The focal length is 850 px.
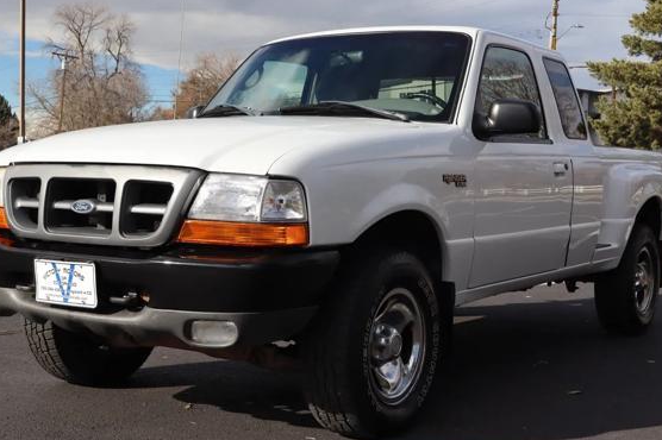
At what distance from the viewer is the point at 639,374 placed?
210 inches

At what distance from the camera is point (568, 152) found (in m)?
5.46

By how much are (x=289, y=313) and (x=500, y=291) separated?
1910 mm

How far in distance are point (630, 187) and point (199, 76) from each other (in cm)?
7343

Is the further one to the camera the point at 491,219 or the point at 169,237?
the point at 491,219

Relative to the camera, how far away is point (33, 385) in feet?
15.1

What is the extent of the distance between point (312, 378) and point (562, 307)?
4.91m

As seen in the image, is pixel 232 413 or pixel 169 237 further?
pixel 232 413

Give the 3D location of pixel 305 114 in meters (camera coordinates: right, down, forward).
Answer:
(-0.13, -0.55, 4.50)

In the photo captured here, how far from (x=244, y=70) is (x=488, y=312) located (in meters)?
3.40

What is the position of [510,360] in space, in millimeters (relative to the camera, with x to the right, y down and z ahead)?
(1172, 923, 5610)

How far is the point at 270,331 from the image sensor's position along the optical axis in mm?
3322

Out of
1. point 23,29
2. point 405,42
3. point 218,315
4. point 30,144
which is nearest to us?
point 218,315

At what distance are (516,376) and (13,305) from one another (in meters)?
2.97

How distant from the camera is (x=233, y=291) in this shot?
3.20 m

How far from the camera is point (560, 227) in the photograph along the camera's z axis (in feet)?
17.5

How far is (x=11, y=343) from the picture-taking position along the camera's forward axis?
5650 mm

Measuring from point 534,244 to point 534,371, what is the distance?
0.86 meters

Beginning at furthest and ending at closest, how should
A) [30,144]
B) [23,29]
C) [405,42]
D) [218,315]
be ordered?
[23,29], [405,42], [30,144], [218,315]

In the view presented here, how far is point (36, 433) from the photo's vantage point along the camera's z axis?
3798mm

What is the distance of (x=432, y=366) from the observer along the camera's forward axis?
163 inches

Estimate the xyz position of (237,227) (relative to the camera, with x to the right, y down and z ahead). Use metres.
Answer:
(-0.35, 0.03, 3.23)

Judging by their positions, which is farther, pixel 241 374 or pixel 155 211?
pixel 241 374
